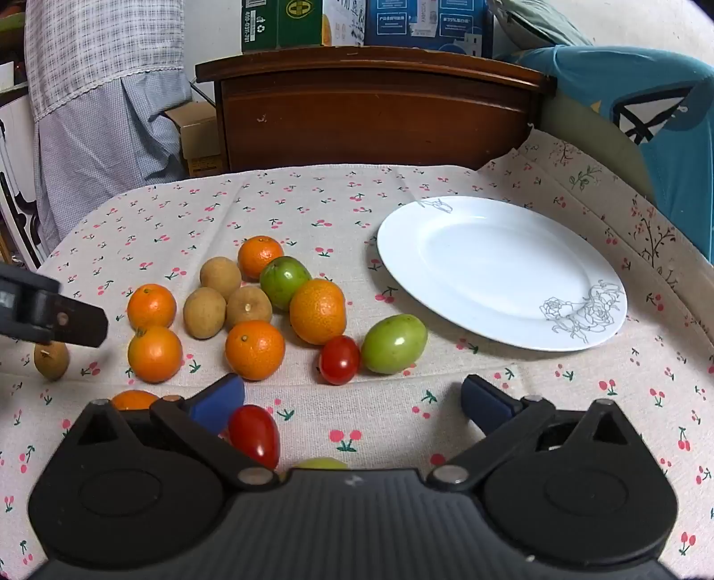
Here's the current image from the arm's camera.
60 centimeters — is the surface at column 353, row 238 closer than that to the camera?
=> Yes
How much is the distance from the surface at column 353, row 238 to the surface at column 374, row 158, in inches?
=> Best guess: 8.7 inches.
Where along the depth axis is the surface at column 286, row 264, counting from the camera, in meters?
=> Somewhere near 0.187 meters.
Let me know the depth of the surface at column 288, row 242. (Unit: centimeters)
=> That's 26.3 centimeters.
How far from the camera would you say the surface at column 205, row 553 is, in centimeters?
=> Close to 3.5 centimeters.
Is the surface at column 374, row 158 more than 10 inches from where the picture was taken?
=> Yes
